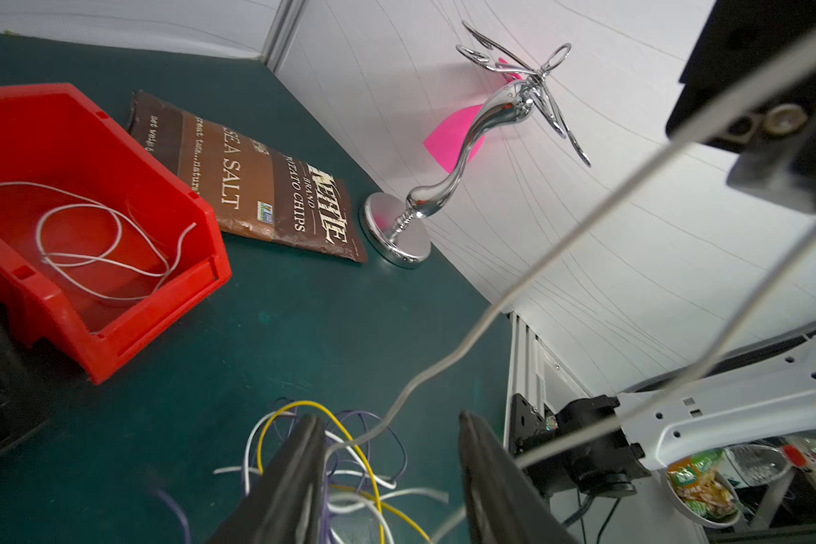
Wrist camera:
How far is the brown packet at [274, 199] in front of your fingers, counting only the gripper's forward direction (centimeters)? 31.1 centimeters
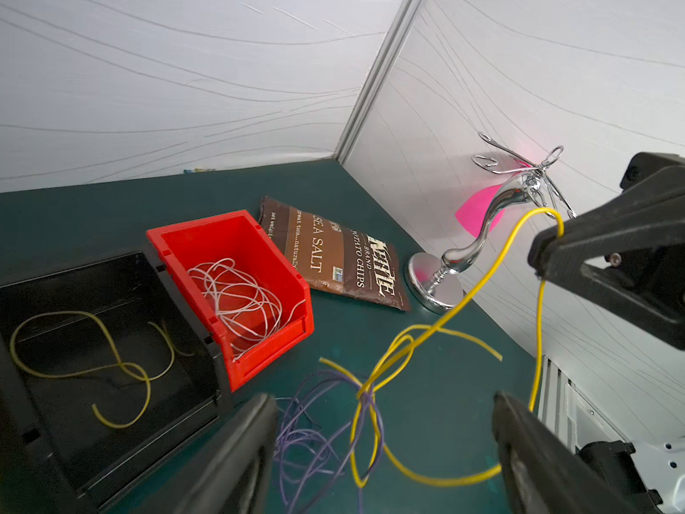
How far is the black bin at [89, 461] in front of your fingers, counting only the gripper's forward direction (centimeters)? 7.5 centimeters
